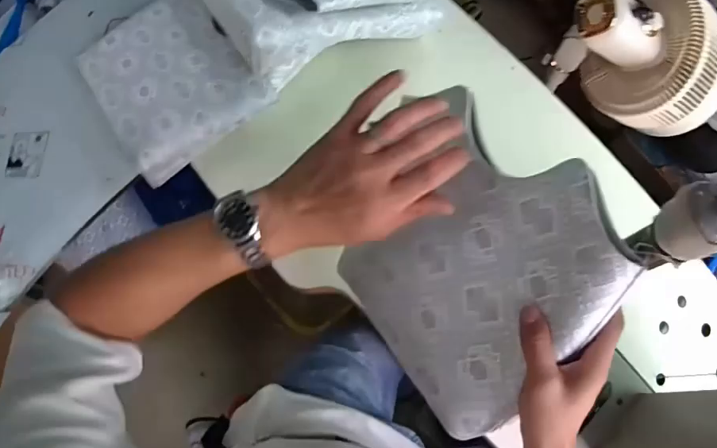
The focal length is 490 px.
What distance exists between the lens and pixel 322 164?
373mm

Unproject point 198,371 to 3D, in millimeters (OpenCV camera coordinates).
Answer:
(-503, 444, 1410)

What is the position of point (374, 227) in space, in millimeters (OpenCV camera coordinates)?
(12, 3, 371)

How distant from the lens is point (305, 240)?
14.94 inches

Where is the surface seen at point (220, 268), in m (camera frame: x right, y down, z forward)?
(-0.112, 0.035, 0.383)

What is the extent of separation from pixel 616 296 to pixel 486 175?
162 mm

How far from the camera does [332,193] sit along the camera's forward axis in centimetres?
36.3

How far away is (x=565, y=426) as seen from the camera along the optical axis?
0.350 m

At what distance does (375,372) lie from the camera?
714 mm

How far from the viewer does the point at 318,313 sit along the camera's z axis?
1.094 m

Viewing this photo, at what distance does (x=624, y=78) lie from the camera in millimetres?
784

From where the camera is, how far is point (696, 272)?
2.408 feet

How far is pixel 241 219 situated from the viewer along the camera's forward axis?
37.2 cm
